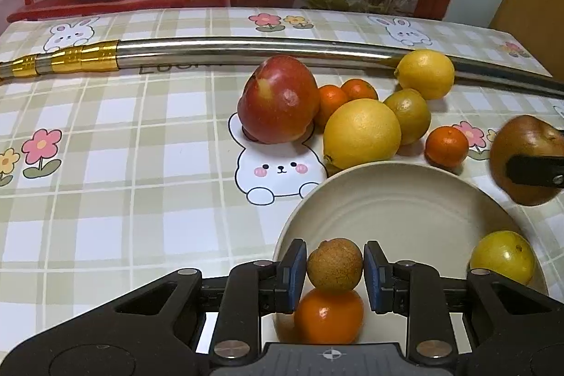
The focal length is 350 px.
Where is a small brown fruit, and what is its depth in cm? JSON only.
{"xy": [335, 264], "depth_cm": 14.3}
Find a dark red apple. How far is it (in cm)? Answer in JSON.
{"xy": [524, 137], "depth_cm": 21.5}
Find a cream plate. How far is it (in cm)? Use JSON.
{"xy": [399, 197], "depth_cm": 25.3}
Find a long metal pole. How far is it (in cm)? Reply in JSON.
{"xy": [256, 47], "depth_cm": 31.5}
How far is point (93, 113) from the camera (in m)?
0.244
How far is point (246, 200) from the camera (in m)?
0.233
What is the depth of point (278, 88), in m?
0.236
